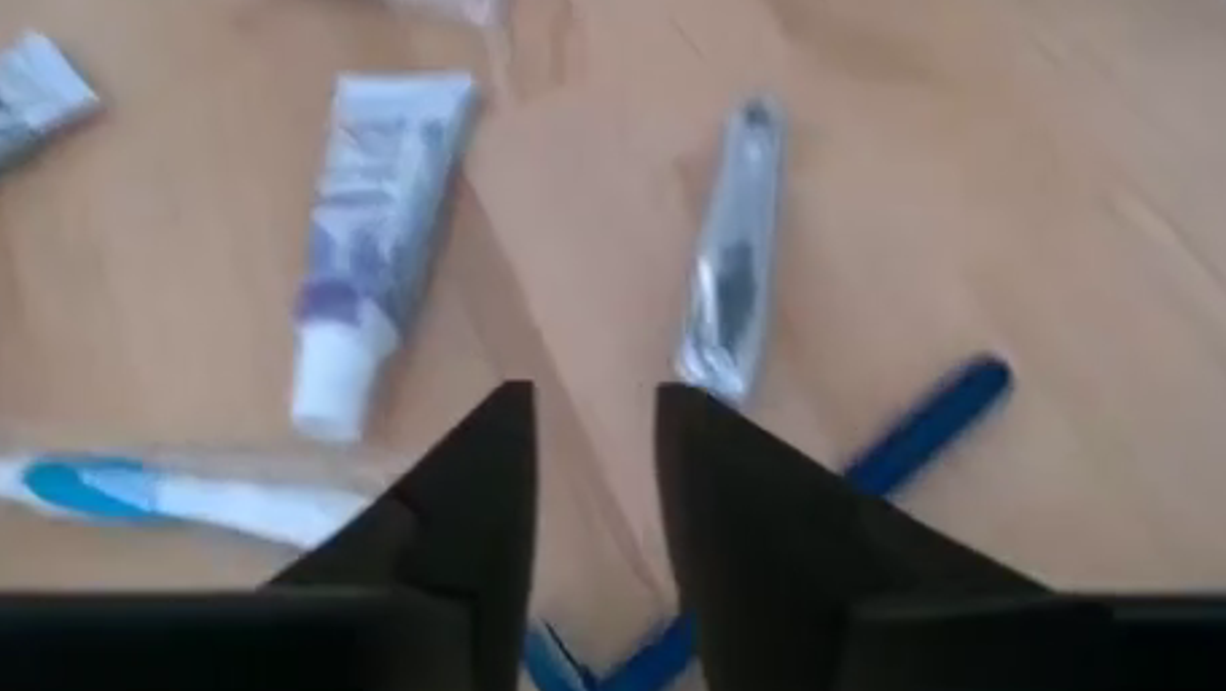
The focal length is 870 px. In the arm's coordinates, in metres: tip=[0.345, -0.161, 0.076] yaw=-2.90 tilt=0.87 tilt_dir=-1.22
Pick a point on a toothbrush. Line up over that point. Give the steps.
Toothbrush: at (57, 479)
Where the gripper would land: (621, 558)
Error right in the image ≈ -0.122 m
Error up in the image ≈ 0.017 m
Image right, in the arm's axes = (cos(yaw), sin(yaw)) = (cos(-2.90), sin(-2.90)) = (-0.971, -0.239)
Image up, in the arm's axes = (-sin(yaw), cos(yaw)) = (0.239, -0.971)
Move = error right × image right + error up × image up = -0.122 × (-0.971, -0.239) + 0.017 × (0.239, -0.971) = (0.123, 0.013) m
Target = tip + move = (0.345, -0.161) + (0.123, 0.013) = (0.468, -0.148) m
Length of the move = √(0.123² + 0.013²) = 0.124 m
Lined up before moving (within 0.02 m)? 0.124 ≥ 0.02, so no
